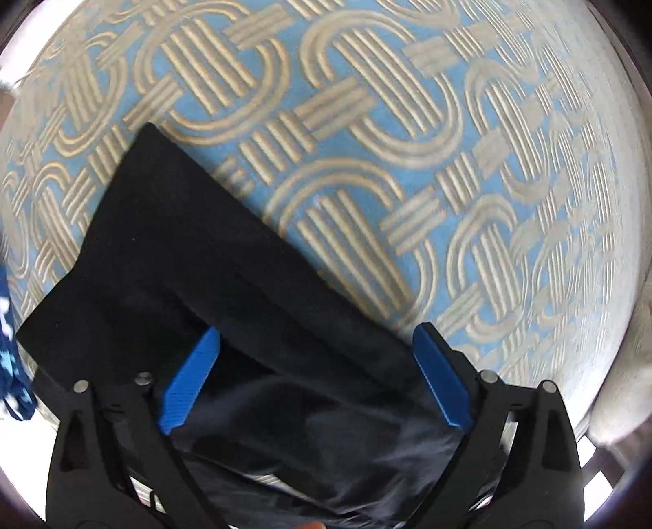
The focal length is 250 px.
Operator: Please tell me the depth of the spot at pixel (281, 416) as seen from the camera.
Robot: 5 in
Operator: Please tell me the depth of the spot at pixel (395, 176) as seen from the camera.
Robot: 4 in
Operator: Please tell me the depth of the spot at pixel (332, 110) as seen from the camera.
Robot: 4 in
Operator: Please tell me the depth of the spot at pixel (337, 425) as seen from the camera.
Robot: 5 in
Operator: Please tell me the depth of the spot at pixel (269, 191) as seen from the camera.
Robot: 4 in
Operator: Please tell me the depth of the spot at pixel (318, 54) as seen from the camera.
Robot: 4 in
